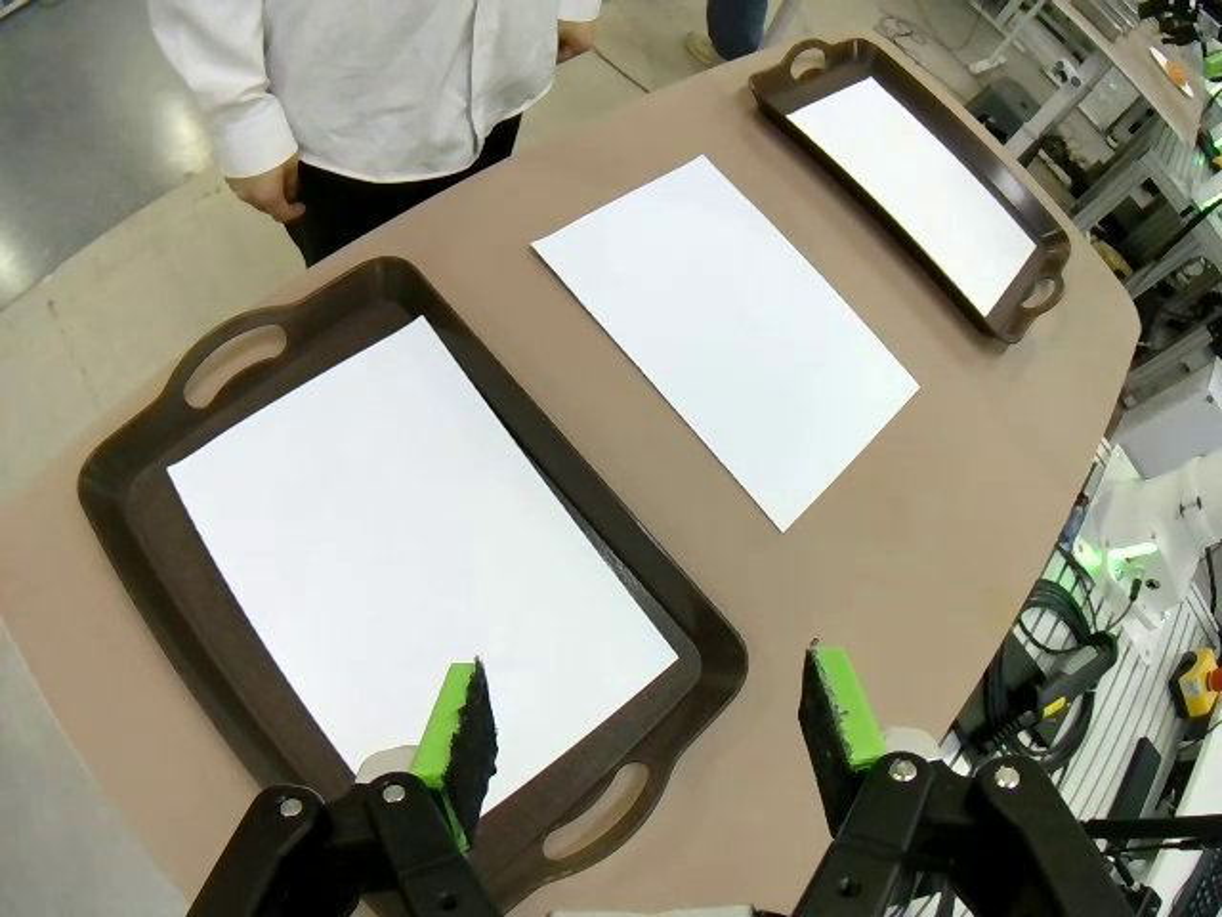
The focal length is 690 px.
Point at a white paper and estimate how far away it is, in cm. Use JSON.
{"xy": [728, 319], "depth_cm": 54.9}
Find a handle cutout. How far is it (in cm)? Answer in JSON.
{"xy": [260, 344], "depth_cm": 43.9}
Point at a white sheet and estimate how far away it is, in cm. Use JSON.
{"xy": [863, 125], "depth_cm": 69.0}
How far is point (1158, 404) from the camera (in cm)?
162.9
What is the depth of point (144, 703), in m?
0.350
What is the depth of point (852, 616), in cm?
49.1
